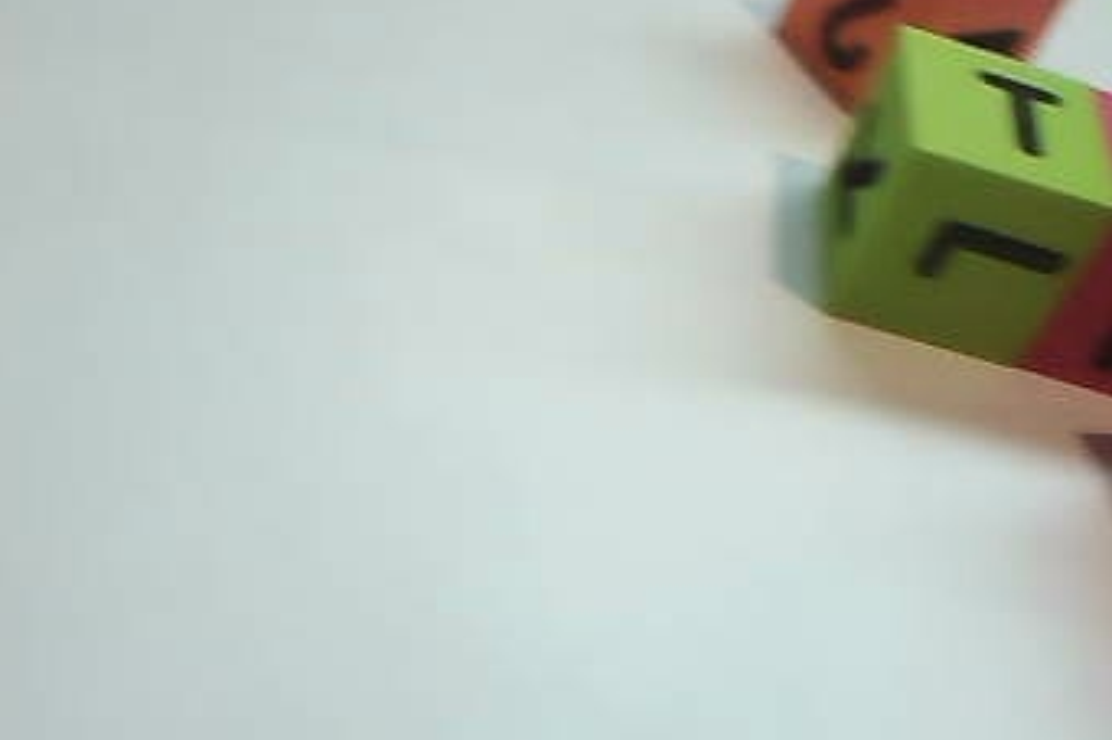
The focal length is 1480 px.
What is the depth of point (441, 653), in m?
0.24
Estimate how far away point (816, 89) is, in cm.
40.9
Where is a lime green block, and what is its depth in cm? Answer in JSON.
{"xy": [976, 197], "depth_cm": 31.4}
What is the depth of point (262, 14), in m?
0.35
